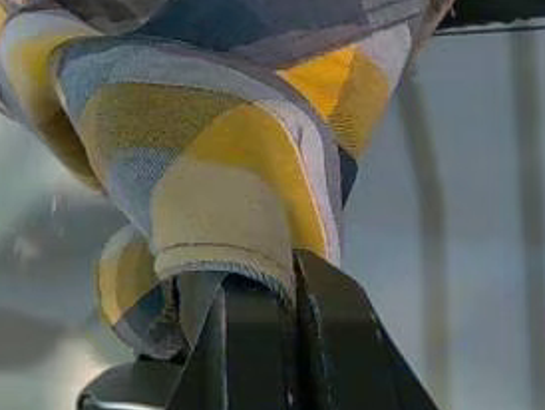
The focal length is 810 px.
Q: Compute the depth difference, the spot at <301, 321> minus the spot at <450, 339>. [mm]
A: -616
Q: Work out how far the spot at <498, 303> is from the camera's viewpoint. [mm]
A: 706
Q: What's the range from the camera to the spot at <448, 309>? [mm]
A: 703
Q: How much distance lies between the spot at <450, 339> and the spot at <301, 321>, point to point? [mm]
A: 641
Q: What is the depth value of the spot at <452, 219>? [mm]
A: 695
